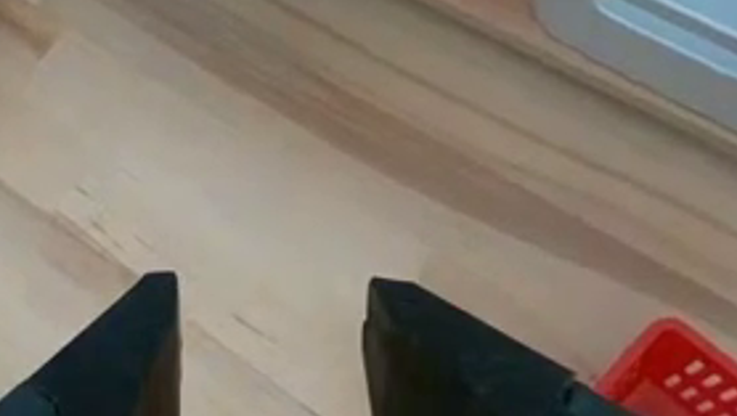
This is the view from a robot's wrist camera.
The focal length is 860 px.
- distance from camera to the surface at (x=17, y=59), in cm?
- 47.0 centimetres
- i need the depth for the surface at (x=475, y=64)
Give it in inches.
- 17.2 inches
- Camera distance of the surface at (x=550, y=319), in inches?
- 15.9 inches
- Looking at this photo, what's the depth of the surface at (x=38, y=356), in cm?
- 42.3 centimetres
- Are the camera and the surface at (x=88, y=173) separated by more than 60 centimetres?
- No
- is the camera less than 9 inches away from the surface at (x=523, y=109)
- No
